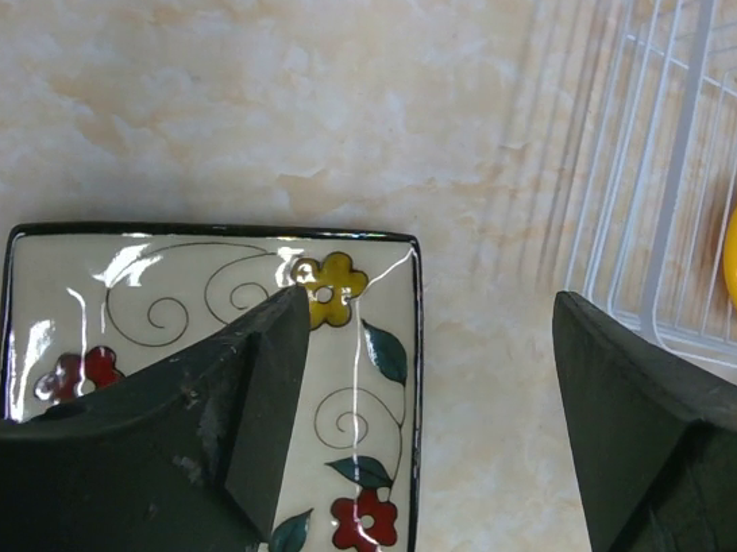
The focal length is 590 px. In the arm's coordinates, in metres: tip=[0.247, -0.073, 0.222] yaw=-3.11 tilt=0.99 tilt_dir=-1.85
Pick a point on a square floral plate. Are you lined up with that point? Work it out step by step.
Square floral plate: at (120, 290)
Where the gripper would land if lowered straight down: (277, 281)
Gap right in the image ≈ -0.081 m
Gap up in the image ≈ -0.003 m
Image right, in the arm's axes = (cos(yaw), sin(yaw)) = (cos(-3.11), sin(-3.11)) = (-1.000, -0.032)
Image up, in the arm's axes = (-sin(yaw), cos(yaw)) = (0.032, -1.000)
Move = gap right · image right + gap up · image up = -0.081 · (-1.000, -0.032) + (-0.003) · (0.032, -1.000) = (0.081, 0.006) m
Goal = tip + move = (0.247, -0.073) + (0.081, 0.006) = (0.328, -0.067) m
Distance to move = √(0.081² + 0.006²) = 0.081 m
Lined up (within 0.02 m)? 0.081 ≥ 0.02, so no
